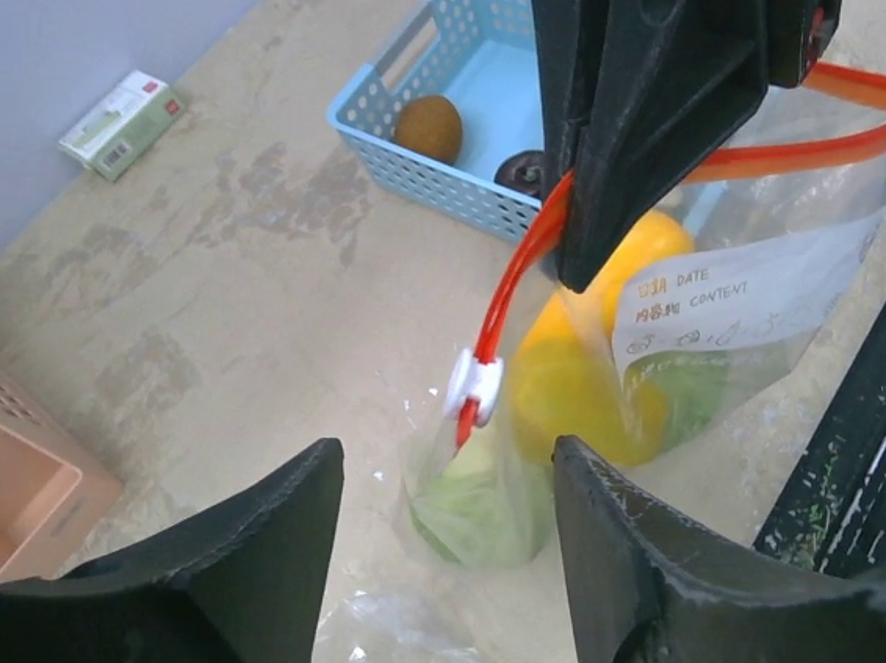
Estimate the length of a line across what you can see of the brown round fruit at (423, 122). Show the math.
Real size ≈ 5.5 cm
Edges: (401, 114), (463, 137)
Apparent size = √((463 − 401)² + (137 − 114)²) = 66 px
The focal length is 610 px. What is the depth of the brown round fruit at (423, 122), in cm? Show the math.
Distance = focal length × real size ÷ apparent size = 610 × 5.5 ÷ 66 = 50.8 cm
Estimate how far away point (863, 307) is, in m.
0.414
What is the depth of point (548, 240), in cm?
17.0
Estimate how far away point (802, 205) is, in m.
0.217
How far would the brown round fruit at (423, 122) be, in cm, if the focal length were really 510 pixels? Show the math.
Distance = focal length × real size ÷ apparent size = 510 × 5.5 ÷ 66 = 42.5 cm
